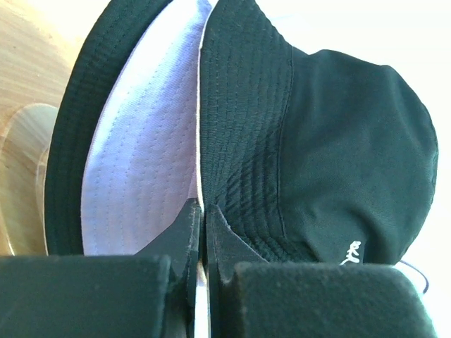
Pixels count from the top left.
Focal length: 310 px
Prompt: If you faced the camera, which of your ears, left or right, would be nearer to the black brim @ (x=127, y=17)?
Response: right

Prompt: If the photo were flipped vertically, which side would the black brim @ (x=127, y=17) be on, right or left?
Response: left

